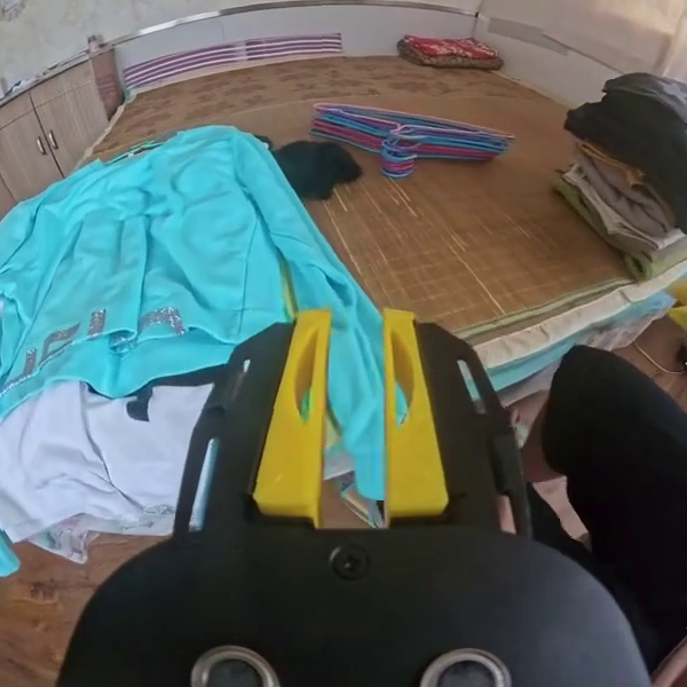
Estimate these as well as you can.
Looking at this photo, is pixel (265, 108) or pixel (529, 331) farther from where the picture was taken?
Answer:
pixel (265, 108)
Depth reading at pixel (215, 316) in m? Leave out the unit.
Answer:
0.302
In this image, which is closer: pixel (298, 504) or pixel (137, 94)?
Answer:
pixel (298, 504)
Work out how far pixel (218, 63) is from the camera's viewpoint. Measure in m. Leave out the unit.
Answer:
1.267
